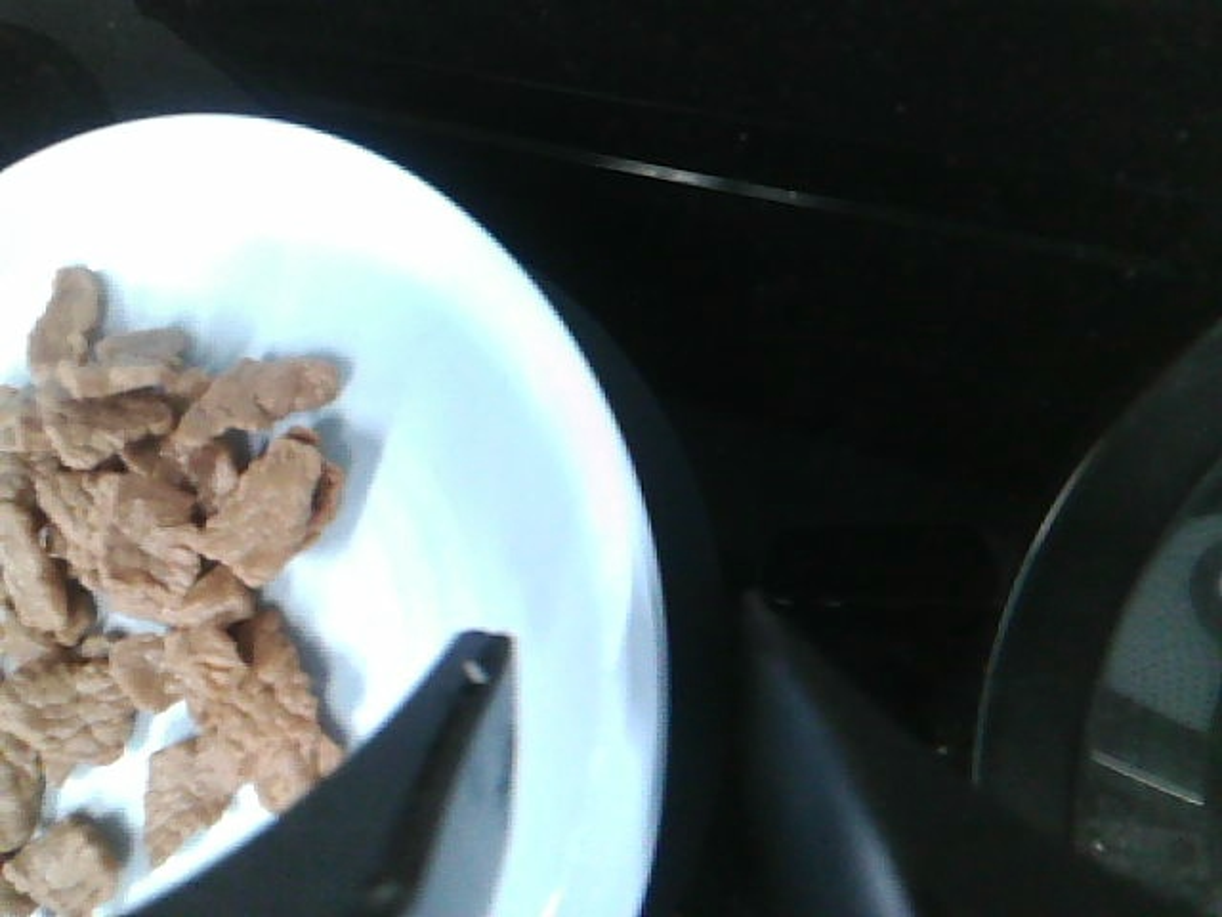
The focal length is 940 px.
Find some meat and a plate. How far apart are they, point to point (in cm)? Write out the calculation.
Meat: at (256, 392), depth ≈ 16.5 cm
Plate: at (264, 237), depth ≈ 16.8 cm
Offset in the image plane ≈ 2.8 cm
Depth offset = 16.8 - 16.5 = 0.3 cm
Straight-line distance = √(offset in the image plane² + depth offset²) = √(2.8² + 0.3²) = 2.8 cm
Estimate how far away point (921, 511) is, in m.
0.142
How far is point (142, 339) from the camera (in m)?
0.176
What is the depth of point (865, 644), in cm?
14.1
